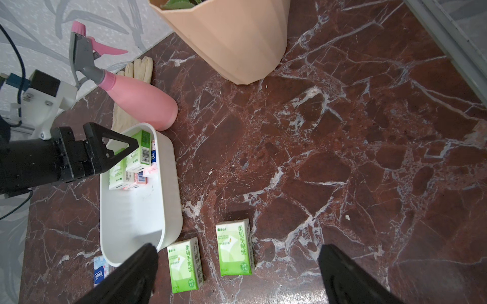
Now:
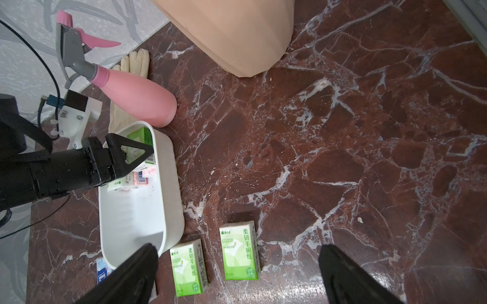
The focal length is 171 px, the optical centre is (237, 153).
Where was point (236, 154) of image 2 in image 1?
[232, 156]
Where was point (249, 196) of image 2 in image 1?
[245, 195]
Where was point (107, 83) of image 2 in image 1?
[113, 87]
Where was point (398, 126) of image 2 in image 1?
[381, 131]
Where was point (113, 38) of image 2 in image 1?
[119, 46]
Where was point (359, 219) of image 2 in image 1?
[347, 216]
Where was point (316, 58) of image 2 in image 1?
[307, 68]
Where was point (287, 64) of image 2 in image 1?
[281, 73]
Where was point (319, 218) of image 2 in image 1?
[310, 216]
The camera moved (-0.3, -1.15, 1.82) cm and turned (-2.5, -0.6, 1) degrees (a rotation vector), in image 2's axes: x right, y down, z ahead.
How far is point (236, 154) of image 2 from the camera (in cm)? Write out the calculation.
Match in image 1: (232, 156)
Lens distortion: small
Without the rotation = (232, 156) rotated by (2.5, 0.6, -1) degrees = (234, 149)
Parallax in y = 149 − 154 = -5 px, too small to triangulate
Estimated depth ≈ 32.1 cm
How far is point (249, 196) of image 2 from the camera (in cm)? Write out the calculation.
Match in image 1: (245, 195)
Lens distortion: small
Without the rotation = (245, 195) rotated by (2.5, 0.6, -1) degrees = (247, 187)
Parallax in y = 187 − 196 = -9 px, too small to triangulate
Estimated depth ≈ 30.0 cm
